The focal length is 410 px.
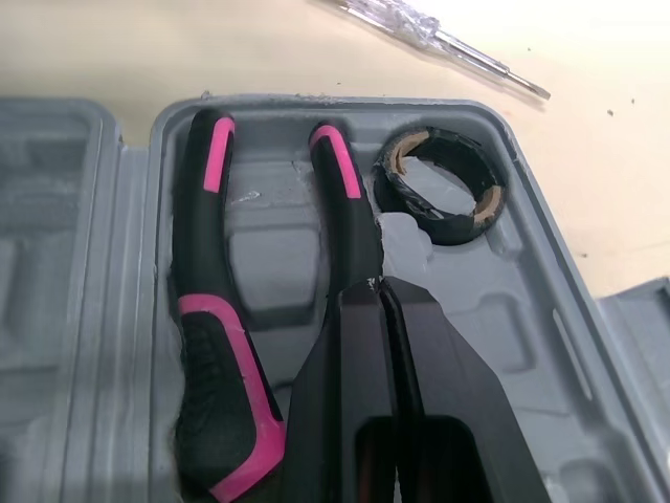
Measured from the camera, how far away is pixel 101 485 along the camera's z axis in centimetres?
8.9

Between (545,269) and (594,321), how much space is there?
0.02 m

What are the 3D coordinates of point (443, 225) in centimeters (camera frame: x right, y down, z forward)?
(3.4, -0.8, 13.2)

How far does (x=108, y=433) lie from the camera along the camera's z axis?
0.10m

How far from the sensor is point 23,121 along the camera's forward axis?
123mm

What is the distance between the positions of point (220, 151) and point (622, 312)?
0.422ft

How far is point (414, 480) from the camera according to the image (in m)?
0.06

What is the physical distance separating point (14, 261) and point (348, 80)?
5.70 inches

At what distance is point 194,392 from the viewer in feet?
0.30

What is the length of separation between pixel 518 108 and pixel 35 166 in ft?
0.65

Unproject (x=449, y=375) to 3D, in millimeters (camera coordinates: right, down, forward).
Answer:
(17, 19, 63)

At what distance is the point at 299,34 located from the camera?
0.20 meters

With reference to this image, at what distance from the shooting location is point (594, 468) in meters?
0.11

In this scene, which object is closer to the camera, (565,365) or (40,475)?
(40,475)

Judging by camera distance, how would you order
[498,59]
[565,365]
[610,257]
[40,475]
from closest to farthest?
1. [40,475]
2. [565,365]
3. [610,257]
4. [498,59]

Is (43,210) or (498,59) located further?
(498,59)

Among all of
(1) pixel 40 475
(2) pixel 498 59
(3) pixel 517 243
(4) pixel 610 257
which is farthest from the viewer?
(2) pixel 498 59

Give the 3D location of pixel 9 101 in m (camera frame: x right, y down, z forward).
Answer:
(-0.098, -0.045, 0.120)

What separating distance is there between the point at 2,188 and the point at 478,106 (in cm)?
15.9

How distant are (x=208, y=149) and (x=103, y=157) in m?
0.03

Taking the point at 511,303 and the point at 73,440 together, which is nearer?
the point at 73,440

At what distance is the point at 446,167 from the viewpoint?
151 mm

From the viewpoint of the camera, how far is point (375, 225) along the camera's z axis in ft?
0.38
